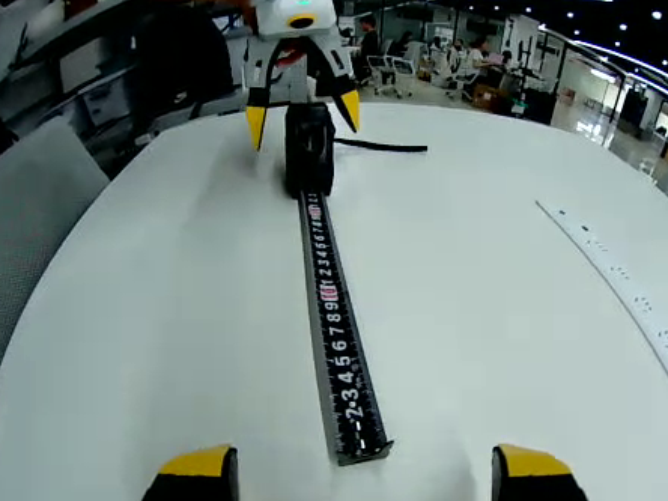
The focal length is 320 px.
Input: I'd like to know which is nearer the camera: the spot at 172,140 or the spot at 200,334.
Output: The spot at 200,334.
Input: Depth comparison between the spot at 449,441 and the spot at 325,399: which is farther?
Output: The spot at 325,399.
Input: Which of the spot at 312,453 and the spot at 115,367 is at the front, depth-wise?
Output: The spot at 312,453.
Input: How far from the camera would you say the spot at 564,325 is in cm?
Output: 18.2 centimeters.
